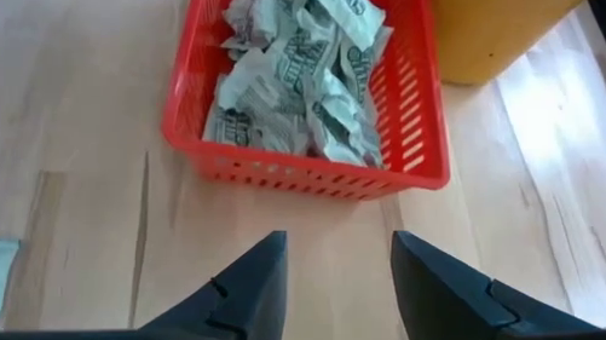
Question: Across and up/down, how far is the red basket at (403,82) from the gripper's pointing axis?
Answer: right: 0.037 m / up: 0.034 m

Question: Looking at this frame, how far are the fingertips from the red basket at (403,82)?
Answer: 0.123 m

